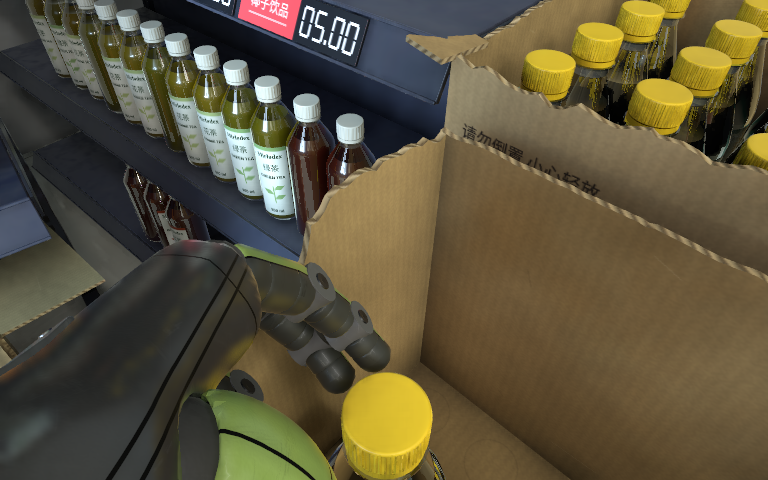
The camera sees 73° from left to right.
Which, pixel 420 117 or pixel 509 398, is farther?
pixel 420 117

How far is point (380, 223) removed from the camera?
29.8 cm

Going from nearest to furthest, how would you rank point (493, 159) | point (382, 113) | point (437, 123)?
point (493, 159) → point (437, 123) → point (382, 113)

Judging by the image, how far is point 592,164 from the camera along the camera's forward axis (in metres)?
0.29

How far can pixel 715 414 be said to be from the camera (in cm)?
26.7

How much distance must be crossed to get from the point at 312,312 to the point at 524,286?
0.17 meters

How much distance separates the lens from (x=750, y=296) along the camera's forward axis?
223mm

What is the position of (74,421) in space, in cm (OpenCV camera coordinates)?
(-4.3, 2.5, 7.2)

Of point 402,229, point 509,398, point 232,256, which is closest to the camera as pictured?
point 232,256

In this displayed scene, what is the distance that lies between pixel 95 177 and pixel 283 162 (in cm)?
77.9

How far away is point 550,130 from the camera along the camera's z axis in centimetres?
29.5

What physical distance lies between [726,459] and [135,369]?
12.09 inches

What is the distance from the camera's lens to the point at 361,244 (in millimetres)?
295

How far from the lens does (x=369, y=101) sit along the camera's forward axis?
1.02 m

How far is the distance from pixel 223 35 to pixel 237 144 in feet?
2.04

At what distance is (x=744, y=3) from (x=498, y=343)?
331mm

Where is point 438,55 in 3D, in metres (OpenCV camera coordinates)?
(0.033, -0.110, 0.312)

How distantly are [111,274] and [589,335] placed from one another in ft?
3.70

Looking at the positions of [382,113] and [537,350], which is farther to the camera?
[382,113]

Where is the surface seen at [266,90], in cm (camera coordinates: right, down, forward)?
(-14.5, -18.5, 64.5)

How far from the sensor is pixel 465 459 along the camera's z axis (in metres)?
0.40

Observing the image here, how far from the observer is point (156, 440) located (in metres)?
0.08
